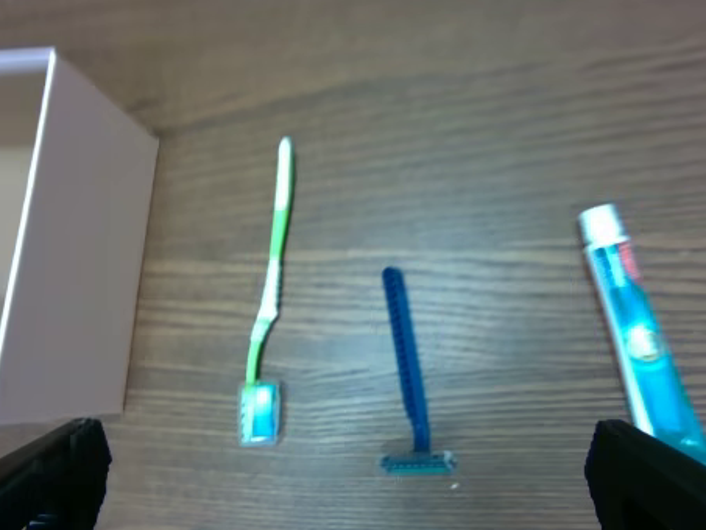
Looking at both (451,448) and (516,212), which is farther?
(516,212)

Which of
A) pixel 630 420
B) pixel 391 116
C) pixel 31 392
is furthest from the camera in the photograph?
pixel 391 116

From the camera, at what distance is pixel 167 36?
14.69 inches

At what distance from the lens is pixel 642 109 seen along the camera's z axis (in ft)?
1.00

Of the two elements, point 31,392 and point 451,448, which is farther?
point 451,448

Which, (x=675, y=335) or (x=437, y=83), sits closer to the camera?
(x=675, y=335)

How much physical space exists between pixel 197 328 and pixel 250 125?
0.463ft

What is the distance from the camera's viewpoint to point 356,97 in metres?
0.34

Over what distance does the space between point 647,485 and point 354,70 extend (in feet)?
1.03

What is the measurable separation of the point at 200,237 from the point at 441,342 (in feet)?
0.55

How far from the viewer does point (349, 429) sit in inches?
11.40

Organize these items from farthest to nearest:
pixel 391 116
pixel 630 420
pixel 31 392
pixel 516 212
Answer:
1. pixel 391 116
2. pixel 516 212
3. pixel 630 420
4. pixel 31 392

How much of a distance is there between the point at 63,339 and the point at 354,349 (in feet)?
0.52

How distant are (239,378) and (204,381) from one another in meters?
0.02

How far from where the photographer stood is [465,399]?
0.932ft

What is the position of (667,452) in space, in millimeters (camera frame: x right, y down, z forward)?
(47, 28, 77)

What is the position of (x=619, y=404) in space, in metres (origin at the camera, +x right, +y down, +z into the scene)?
(0.142, 0.074, 0.272)

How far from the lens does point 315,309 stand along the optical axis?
309 millimetres

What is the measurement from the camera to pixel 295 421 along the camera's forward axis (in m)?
0.29

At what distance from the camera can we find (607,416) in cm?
27.2

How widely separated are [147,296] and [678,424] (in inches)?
12.23

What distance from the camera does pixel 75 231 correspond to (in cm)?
26.5

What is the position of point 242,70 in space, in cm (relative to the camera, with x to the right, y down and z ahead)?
(-7.9, -13.8, 35.6)
